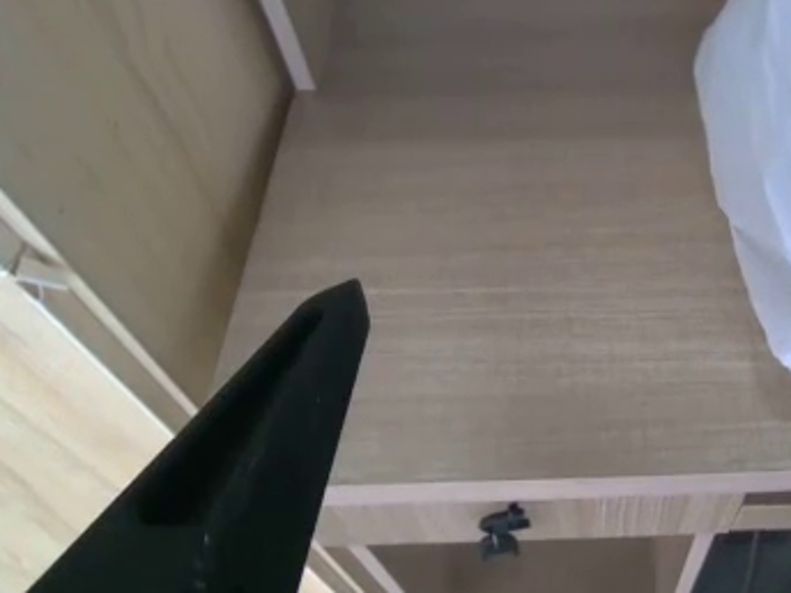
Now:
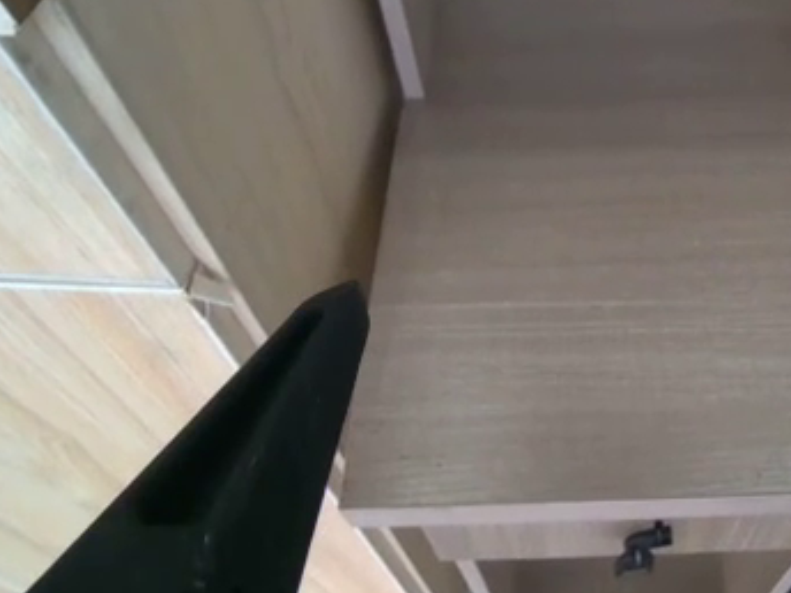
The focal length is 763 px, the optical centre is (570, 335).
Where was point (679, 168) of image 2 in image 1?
[559, 159]
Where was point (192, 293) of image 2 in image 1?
[19, 275]
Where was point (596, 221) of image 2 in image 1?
[471, 210]
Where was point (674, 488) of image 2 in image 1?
[526, 470]
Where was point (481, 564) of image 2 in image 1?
[373, 549]
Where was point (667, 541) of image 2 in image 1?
[525, 524]
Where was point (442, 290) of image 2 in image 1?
[311, 277]
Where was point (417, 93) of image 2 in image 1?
[308, 84]
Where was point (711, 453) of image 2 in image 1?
[558, 435]
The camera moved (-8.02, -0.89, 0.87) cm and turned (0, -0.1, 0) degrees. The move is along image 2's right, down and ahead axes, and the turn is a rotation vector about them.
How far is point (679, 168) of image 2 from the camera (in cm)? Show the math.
Match in image 1: (559, 159)
Lens distortion: small
With the camera's turn undone = (559, 159) rotated by (0, 0.1, 0) degrees = (560, 159)
Parallax in x = 560 - 679 = -119 px
Pixels from centre = 560 - 570 = -10 px
Depth = (focal length * move right - pixels from centre * move ahead) / parallax = (763 * (-8.02) - (-10) * 0.87) / (-119) = (-6119.26 - (-8.7)) / (-119) = -6110.56 / (-119) = 51.3 cm
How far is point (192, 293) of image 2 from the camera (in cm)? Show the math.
Match in image 1: (19, 275)
Lens distortion: small
With the camera's turn undone = (19, 275) rotated by (0, 0.1, 0) degrees = (21, 275)
Parallax in x = 21 - 192 = -171 px
Pixels from centre = 21 - 570 = -549 px
Depth = (focal length * move right - pixels from centre * move ahead) / parallax = (763 * (-8.02) - (-549) * 0.87) / (-171) = (-6119.26 - (-477.63)) / (-171) = -5641.63 / (-171) = 33.0 cm
